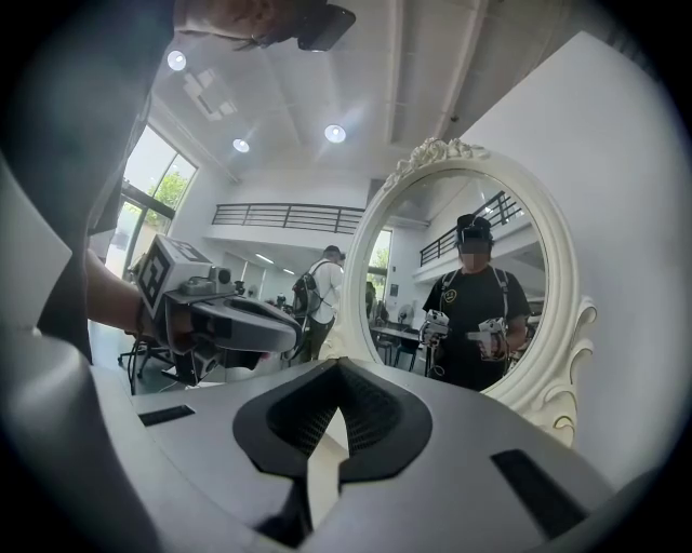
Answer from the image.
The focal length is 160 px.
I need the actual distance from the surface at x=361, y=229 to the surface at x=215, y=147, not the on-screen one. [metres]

about 5.78 metres

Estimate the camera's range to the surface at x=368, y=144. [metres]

about 3.54 metres

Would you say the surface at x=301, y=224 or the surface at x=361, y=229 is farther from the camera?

the surface at x=301, y=224

